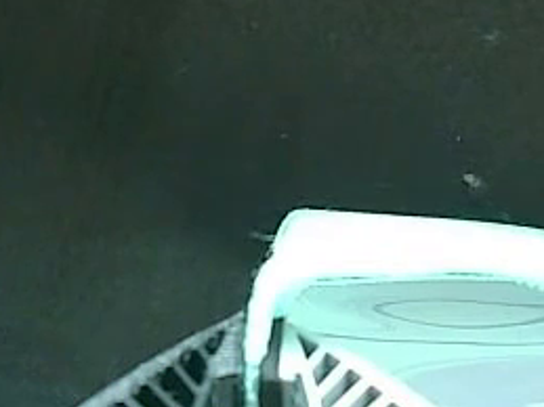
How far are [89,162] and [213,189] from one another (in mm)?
38

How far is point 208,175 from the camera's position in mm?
287

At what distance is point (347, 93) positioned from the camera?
0.29 metres

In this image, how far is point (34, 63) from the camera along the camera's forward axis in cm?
29.8

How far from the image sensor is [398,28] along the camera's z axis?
0.29 meters

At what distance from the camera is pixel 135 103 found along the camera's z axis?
29.3cm

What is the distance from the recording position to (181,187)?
0.941ft

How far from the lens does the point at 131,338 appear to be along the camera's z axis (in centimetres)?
27.7

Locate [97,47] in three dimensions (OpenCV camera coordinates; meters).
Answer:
(-0.053, -0.048, 0.297)

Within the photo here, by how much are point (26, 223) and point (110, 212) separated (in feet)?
0.08

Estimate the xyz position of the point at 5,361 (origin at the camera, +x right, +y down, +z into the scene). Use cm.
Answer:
(-7.6, 4.6, 27.9)

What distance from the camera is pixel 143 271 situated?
283mm

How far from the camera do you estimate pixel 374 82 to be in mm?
289

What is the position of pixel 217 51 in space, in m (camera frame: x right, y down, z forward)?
(-0.017, -0.047, 0.294)

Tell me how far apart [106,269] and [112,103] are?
51mm
